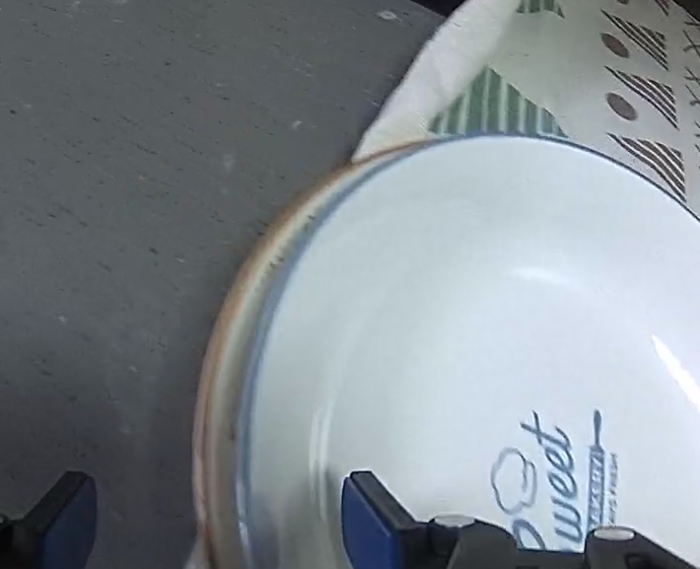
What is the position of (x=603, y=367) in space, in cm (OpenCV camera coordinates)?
(8.3, 2.6, 22.8)

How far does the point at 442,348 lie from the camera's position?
20.5cm

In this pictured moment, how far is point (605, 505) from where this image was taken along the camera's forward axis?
218mm

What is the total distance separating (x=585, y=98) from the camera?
0.314 m

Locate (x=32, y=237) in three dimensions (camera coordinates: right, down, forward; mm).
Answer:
(-89, -14, 194)

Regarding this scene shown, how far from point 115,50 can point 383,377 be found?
14.0 centimetres

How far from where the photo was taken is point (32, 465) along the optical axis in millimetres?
170

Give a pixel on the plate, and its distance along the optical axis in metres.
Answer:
[525,365], 0.218 metres

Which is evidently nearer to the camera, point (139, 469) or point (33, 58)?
point (139, 469)

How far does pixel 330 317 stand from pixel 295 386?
21 millimetres

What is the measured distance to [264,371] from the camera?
0.168 m

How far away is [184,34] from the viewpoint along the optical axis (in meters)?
0.245

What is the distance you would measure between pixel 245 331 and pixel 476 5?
163mm

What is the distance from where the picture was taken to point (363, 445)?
0.184m

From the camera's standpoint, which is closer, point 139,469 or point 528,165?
point 139,469

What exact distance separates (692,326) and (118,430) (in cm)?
18.7

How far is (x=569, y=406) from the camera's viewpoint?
22.2 cm

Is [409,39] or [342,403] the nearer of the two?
[342,403]
